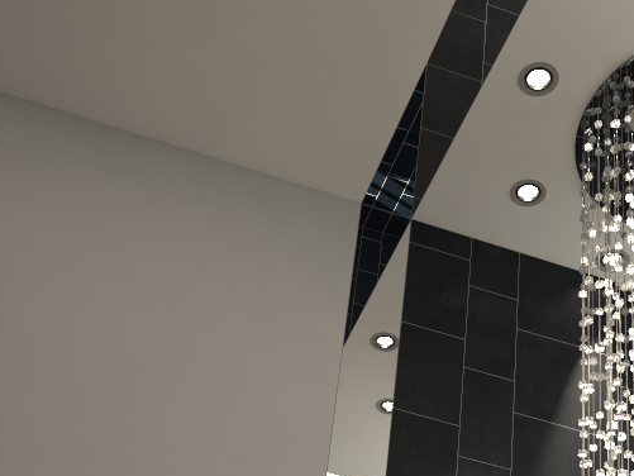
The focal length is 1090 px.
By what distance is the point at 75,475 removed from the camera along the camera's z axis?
4.76 metres

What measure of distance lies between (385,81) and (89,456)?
2.34 meters

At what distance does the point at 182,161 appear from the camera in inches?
242

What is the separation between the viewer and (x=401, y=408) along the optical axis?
5.53 meters

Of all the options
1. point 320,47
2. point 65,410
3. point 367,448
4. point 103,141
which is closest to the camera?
point 65,410

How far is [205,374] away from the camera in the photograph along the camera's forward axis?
17.4 ft

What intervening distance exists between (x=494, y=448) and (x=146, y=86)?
255 centimetres

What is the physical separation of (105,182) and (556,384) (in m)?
2.59

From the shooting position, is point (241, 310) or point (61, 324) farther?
point (241, 310)

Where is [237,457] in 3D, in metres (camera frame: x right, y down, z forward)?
(-0.37, 1.00, 5.06)

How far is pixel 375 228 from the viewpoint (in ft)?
20.6

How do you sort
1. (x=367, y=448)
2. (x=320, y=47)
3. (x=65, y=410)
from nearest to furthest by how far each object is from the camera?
(x=65, y=410) < (x=367, y=448) < (x=320, y=47)

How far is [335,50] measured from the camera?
5666mm

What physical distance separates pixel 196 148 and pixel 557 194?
1943 mm

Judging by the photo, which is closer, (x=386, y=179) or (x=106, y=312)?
(x=106, y=312)

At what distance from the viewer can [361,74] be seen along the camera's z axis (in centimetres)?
575

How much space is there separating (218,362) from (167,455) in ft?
1.96

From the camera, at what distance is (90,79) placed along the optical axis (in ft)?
19.6

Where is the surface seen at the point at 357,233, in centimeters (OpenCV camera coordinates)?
(22, -1, 620)

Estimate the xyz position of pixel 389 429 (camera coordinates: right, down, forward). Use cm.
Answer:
(36, 93, 542)

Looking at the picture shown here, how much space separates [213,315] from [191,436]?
0.72 meters

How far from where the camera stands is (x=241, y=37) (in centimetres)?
568

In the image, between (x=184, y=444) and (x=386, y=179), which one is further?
(x=386, y=179)
